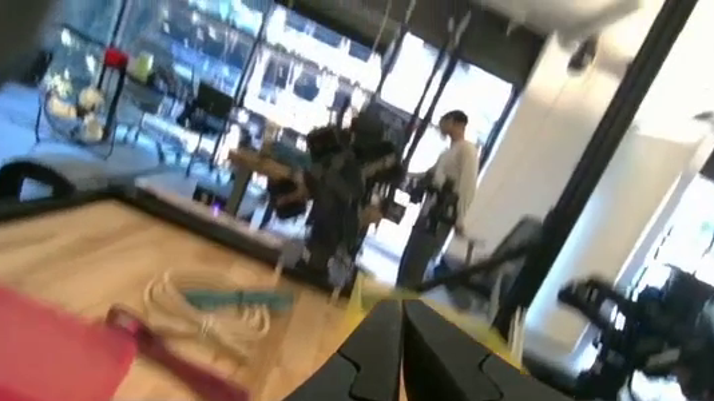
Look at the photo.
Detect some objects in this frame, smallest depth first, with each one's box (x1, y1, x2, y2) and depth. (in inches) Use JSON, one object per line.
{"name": "beige rope bundle", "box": [143, 270, 271, 358], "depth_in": 20.4}
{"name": "teal object", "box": [182, 290, 294, 311], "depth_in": 21.4}
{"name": "yellow object", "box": [128, 52, 154, 83], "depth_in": 166.7}
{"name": "computer monitor", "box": [195, 83, 234, 119], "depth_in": 171.7}

